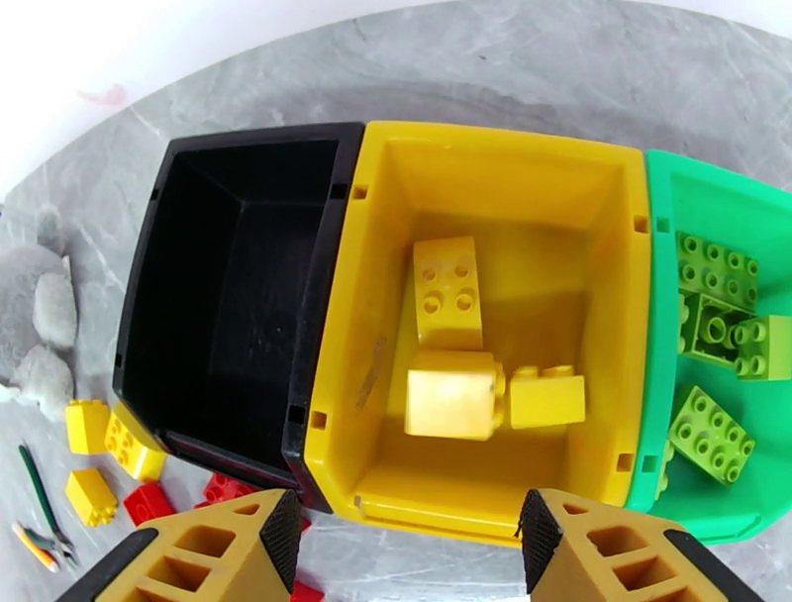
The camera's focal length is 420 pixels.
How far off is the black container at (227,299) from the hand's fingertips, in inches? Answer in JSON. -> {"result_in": 8.1}
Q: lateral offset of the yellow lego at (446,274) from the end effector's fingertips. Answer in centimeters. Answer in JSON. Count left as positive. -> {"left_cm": -1.8}
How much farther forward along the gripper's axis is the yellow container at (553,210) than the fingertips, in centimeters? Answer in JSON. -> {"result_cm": 14.3}
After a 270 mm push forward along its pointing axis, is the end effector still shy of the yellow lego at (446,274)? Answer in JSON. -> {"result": false}
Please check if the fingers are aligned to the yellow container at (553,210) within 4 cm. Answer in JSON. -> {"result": false}
